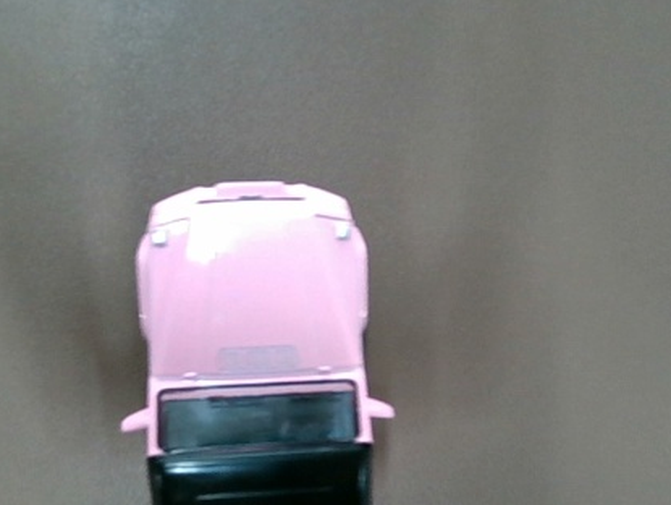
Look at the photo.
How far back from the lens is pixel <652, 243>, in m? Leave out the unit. 0.174
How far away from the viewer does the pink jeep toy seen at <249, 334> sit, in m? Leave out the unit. 0.128
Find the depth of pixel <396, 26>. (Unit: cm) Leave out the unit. 16.0
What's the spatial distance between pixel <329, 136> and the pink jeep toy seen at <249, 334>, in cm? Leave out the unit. 5.7
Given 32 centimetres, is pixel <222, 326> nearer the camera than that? Yes
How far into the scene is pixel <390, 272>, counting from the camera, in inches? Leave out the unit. 6.4
